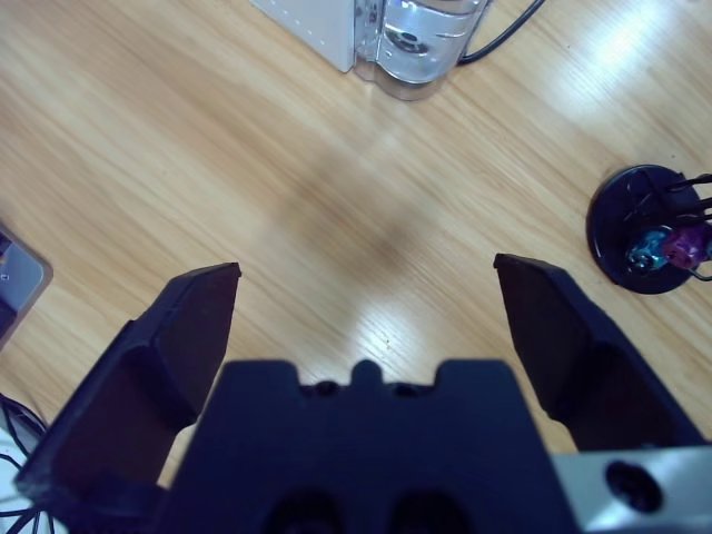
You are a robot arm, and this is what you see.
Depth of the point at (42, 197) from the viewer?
25.9cm
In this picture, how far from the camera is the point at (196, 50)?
26.7cm
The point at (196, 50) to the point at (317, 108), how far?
10.9cm
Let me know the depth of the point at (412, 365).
27.4cm
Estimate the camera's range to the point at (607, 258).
27.6cm
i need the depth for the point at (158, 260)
26.4cm
